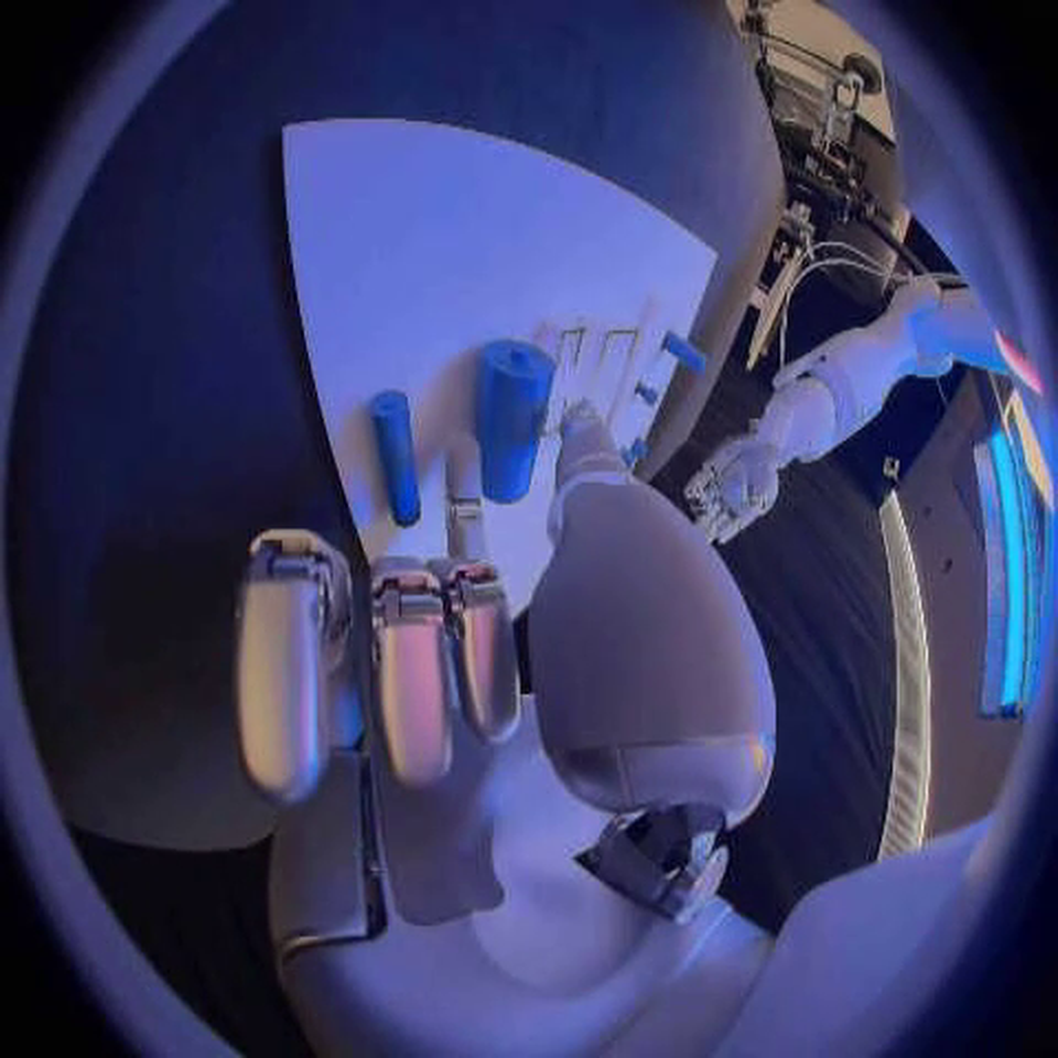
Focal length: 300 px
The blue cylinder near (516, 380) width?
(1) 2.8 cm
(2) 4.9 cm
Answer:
1
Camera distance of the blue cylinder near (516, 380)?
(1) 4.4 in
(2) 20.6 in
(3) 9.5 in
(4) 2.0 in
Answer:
1
